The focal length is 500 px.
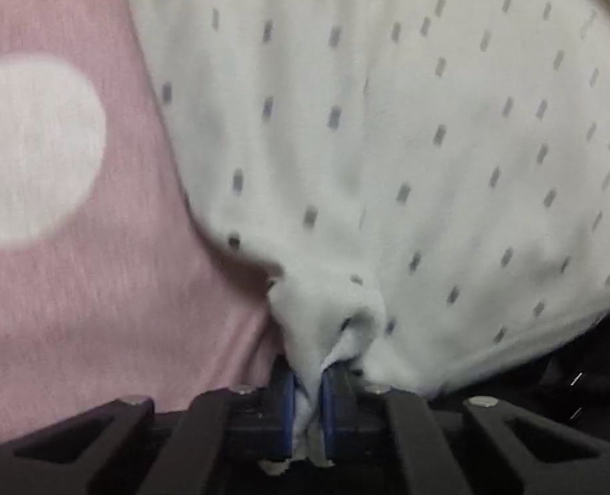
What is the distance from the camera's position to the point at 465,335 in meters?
0.19

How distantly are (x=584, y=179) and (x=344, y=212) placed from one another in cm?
13.8

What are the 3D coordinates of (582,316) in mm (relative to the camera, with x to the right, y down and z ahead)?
(136, 34, 215)

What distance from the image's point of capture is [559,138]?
22.1 cm

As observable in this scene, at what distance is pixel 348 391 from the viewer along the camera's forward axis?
0.371ft

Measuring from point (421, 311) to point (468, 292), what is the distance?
23mm

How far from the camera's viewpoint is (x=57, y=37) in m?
0.16

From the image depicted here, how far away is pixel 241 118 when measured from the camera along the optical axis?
0.554 ft

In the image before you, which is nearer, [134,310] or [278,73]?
[134,310]

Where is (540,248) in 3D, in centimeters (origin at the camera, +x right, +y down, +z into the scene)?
(10.4, 0.0, 20.2)

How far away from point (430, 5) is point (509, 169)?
9.0 centimetres

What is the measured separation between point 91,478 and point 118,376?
0.09 metres

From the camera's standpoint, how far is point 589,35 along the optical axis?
0.825 feet

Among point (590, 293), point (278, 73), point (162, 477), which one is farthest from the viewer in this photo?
point (590, 293)

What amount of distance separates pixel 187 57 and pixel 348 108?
0.209 ft

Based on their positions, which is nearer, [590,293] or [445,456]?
[445,456]

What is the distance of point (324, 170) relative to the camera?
173mm

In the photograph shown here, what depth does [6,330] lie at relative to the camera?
132 mm

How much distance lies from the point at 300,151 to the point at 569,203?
0.14 meters

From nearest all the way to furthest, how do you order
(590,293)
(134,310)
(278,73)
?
(134,310), (278,73), (590,293)

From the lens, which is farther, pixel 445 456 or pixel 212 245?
pixel 212 245

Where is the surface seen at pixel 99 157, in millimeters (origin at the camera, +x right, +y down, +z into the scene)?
(-71, -31, 159)

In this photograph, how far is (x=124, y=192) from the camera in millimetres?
159
